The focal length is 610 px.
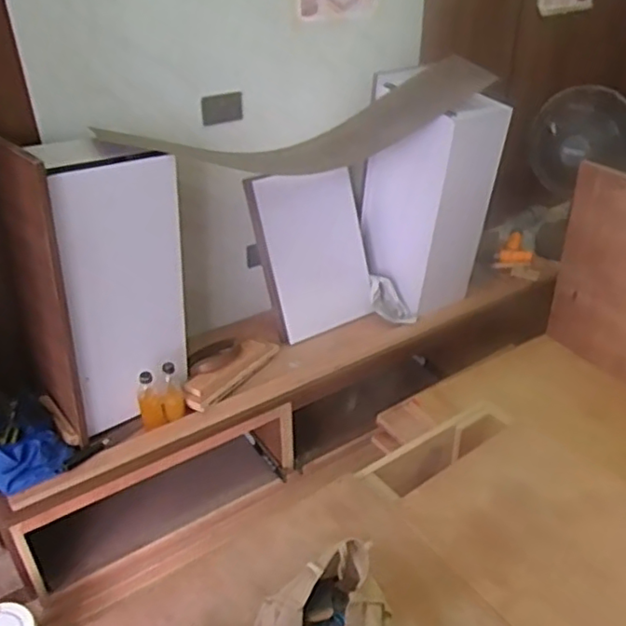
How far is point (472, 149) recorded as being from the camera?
1.607 m

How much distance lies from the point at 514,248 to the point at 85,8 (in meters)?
1.540

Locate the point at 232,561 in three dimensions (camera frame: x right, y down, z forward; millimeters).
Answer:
(-133, 410, 1013)

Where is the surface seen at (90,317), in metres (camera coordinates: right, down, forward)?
(-0.512, 0.010, 1.415)

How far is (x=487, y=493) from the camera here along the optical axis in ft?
3.648

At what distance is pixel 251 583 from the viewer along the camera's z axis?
98.3 centimetres

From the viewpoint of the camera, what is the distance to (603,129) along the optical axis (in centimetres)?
204.2

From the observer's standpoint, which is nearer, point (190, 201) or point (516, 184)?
point (190, 201)

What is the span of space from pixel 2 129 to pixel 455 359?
5.114 feet

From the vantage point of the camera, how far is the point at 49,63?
1.339m

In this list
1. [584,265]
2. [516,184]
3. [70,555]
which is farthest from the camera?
[516,184]

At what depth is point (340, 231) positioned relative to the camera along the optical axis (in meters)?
1.867

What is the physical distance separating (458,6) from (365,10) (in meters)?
0.383

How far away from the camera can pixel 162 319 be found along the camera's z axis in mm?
1515

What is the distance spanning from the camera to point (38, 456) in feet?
4.576

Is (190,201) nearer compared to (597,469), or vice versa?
(597,469)

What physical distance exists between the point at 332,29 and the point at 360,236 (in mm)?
584

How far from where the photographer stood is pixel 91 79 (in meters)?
1.412

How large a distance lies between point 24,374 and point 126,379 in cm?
32.7

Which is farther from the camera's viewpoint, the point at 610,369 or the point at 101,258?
the point at 610,369

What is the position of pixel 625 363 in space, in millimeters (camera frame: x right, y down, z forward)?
(884, 144, 1737)

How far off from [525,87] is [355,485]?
1621 mm

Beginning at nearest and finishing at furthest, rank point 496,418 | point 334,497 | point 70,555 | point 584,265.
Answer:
point 334,497 → point 496,418 → point 70,555 → point 584,265
